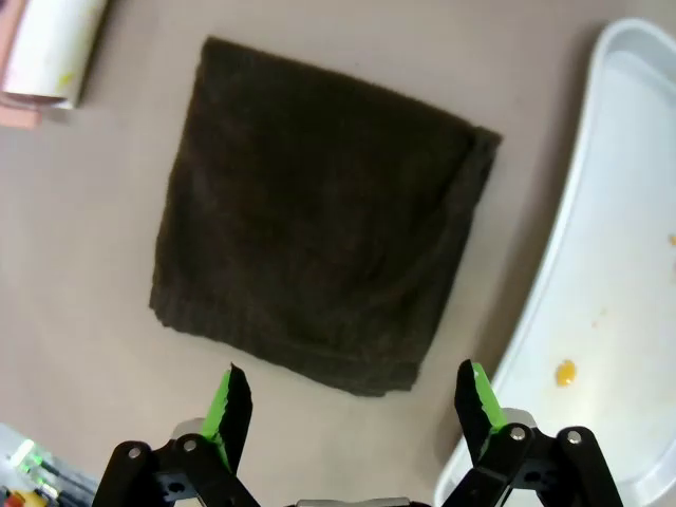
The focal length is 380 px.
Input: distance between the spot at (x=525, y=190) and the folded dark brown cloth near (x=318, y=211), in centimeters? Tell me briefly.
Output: Around 11.4 cm.
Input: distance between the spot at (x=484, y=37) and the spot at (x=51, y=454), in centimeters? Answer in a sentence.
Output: I get 49.8 cm.
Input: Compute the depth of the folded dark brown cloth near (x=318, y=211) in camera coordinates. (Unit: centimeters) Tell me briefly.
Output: About 19.3 cm from the camera.
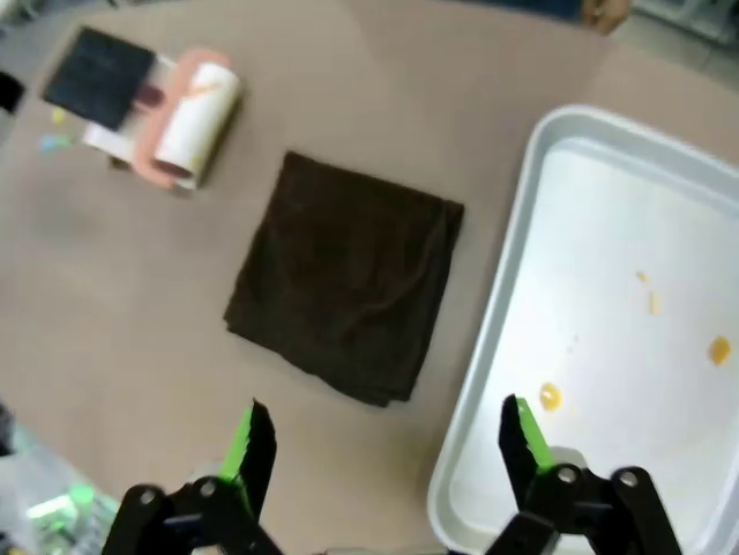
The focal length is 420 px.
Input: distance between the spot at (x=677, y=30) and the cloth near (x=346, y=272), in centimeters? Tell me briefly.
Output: Around 153.6 cm.
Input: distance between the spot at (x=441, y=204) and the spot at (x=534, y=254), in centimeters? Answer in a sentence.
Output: I get 8.2 cm.
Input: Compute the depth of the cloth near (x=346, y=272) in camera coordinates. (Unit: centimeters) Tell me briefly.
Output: About 32.5 cm from the camera.
